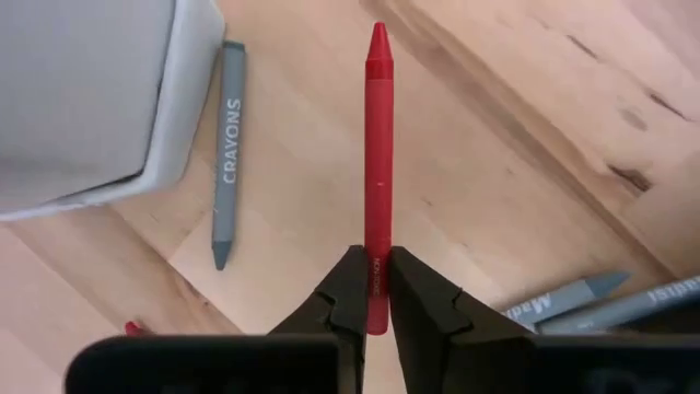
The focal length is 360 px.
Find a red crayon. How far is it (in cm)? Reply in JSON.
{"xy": [380, 60], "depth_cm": 8.6}
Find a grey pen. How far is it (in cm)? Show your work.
Location: (234, 49)
Endpoints: (221, 269), (235, 41)
Size in the image = sqrt((235 - 221)^2 + (269 - 41)^2) = 228 px
Physical size ≈ 8.7 cm
Distance from the camera = focal length * physical size / size in the image = 360 * 8.7 / 228 = 13.7 cm
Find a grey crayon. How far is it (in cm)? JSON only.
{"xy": [588, 289], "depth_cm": 12.2}
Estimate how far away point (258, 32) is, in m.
0.13
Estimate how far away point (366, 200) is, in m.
0.10
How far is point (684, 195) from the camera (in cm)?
11.5
